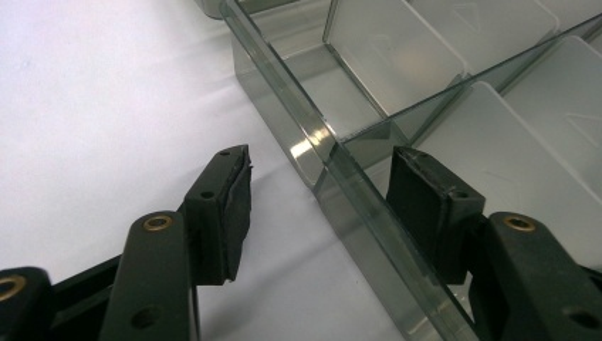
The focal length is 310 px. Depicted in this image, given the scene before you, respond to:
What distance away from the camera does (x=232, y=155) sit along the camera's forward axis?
3.56 inches

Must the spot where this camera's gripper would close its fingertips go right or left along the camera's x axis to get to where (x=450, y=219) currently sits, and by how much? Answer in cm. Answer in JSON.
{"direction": "right", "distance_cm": 2.3}

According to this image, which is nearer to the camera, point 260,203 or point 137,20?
point 260,203

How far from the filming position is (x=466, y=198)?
6.7 centimetres

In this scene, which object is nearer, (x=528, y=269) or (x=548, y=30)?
(x=528, y=269)

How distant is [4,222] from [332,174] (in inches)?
4.07

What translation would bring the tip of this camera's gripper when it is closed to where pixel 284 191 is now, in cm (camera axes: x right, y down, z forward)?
(-1.6, 0.6, 0.2)

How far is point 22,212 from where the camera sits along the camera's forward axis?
3.86 inches

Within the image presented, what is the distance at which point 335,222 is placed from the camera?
10.7 cm

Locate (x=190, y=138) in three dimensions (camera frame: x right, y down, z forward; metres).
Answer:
(-0.042, -0.012, 0.117)

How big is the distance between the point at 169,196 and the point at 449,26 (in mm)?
141

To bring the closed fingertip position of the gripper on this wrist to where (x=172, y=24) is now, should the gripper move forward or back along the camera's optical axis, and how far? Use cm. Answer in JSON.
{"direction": "forward", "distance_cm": 2.9}

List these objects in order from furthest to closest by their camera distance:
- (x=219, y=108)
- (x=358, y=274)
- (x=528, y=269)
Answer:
(x=219, y=108), (x=358, y=274), (x=528, y=269)

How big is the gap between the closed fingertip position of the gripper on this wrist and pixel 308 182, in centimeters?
0.8

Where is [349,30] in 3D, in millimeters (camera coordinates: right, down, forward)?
(20, -58, 127)

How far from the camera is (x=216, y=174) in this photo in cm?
7.9

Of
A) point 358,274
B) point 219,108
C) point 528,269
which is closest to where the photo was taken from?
point 528,269

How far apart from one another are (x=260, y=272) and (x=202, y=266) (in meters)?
0.033

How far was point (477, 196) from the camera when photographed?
0.067 metres

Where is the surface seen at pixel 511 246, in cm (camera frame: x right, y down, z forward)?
(3.9, 1.4, 5.7)

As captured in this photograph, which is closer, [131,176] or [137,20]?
[131,176]

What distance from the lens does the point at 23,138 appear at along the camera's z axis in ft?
0.355

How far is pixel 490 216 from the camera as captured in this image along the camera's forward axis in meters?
0.066

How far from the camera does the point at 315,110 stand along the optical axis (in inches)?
3.07

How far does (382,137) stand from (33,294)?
0.078m

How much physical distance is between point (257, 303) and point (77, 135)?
8.8 cm
